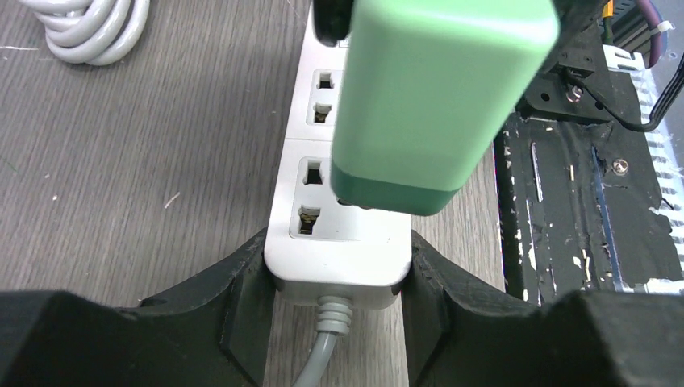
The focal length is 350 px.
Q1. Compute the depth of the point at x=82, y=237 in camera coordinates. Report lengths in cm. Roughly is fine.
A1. 16 centimeters

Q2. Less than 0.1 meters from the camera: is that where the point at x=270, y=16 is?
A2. no

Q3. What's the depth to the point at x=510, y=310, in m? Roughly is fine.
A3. 0.06 meters

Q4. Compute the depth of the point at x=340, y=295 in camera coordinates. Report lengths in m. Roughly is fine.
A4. 0.11 meters

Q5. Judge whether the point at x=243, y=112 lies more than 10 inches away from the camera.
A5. no

